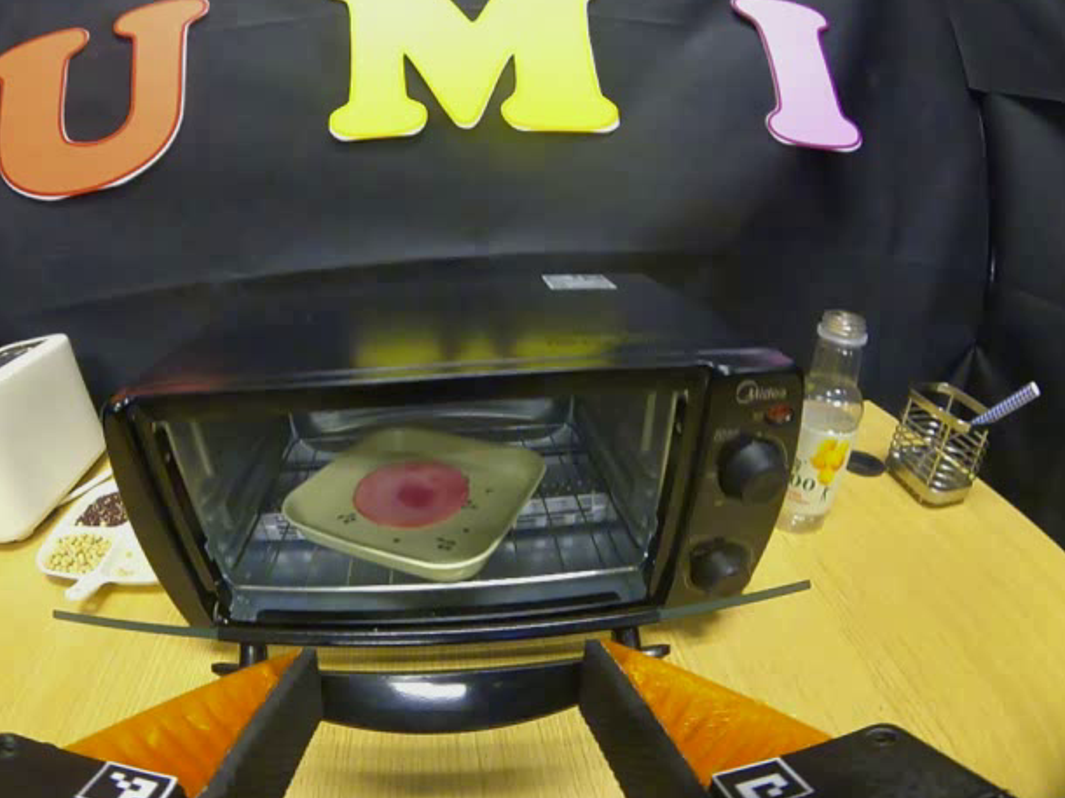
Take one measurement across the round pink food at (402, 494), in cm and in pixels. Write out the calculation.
Actual size ≈ 7.7 cm
Opposite edges: (355, 494), (468, 494)
Size in the image = 468 - 355 = 113 px
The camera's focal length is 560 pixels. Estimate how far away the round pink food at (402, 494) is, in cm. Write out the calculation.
Depth = focal length · actual size / size in the image = 560 · 7.7 / 113 = 38.2 cm
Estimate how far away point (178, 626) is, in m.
0.334
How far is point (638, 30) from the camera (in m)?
0.501
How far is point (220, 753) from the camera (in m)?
0.084
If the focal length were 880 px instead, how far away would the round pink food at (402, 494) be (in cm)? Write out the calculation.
Depth = focal length · actual size / size in the image = 880 · 7.7 / 113 = 60.0 cm
